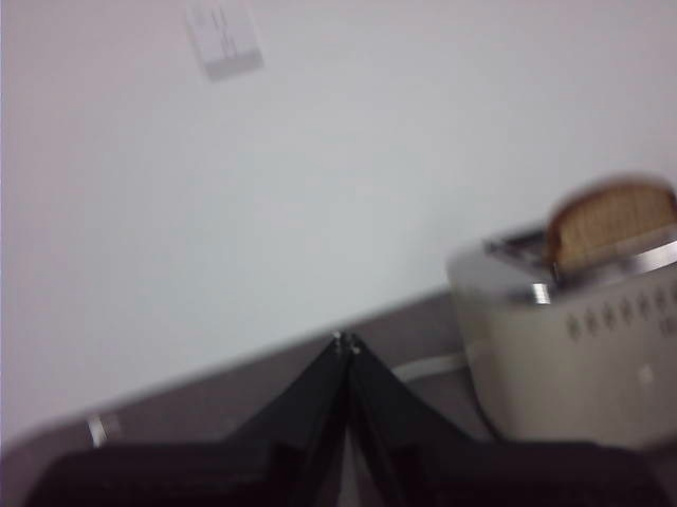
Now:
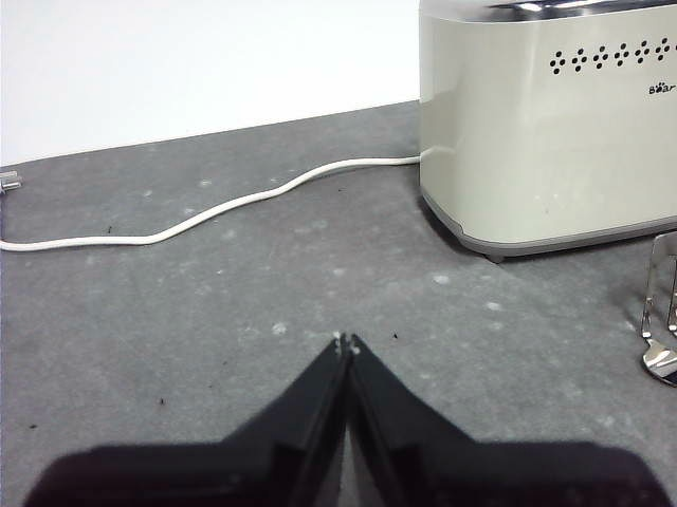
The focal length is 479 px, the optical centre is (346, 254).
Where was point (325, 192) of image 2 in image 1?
hidden
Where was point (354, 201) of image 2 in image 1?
hidden
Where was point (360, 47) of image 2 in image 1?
[395, 251]
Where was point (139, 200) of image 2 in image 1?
hidden
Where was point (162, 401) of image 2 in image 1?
out of view
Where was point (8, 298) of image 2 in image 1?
out of view
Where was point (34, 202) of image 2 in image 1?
hidden
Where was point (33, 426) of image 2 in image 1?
out of view
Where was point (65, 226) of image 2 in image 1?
hidden
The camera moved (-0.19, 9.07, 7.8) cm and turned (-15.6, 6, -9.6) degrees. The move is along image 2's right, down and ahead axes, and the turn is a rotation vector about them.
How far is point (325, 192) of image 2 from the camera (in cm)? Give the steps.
In image 1: hidden, so can't triangulate
Depth by eye ≈ 50.1 cm
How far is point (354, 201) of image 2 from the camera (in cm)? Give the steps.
In image 1: hidden, so can't triangulate
Depth by eye ≈ 47.8 cm
